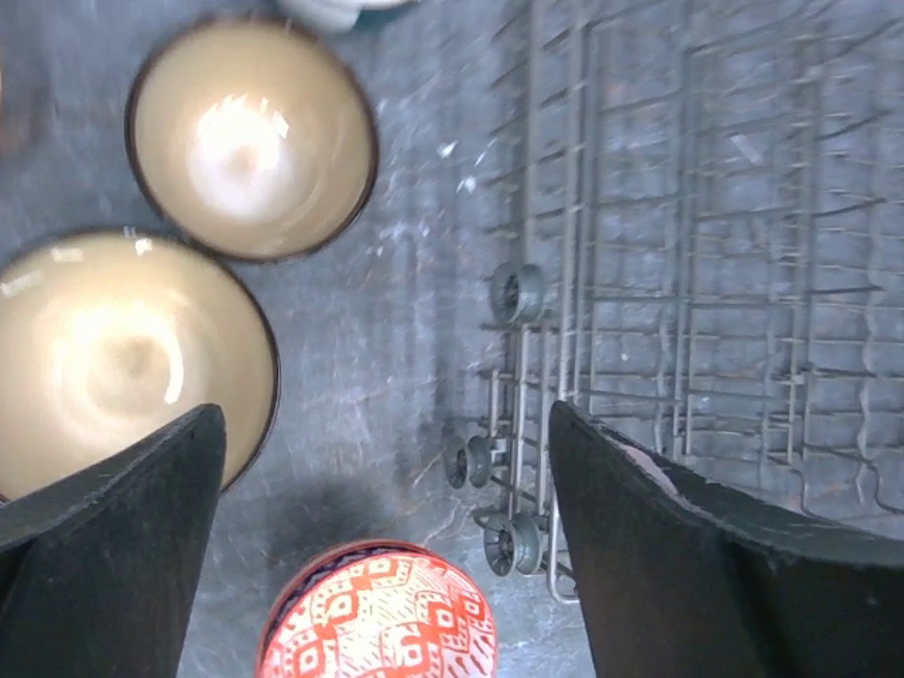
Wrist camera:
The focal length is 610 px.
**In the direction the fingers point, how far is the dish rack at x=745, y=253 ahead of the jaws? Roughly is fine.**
10 inches

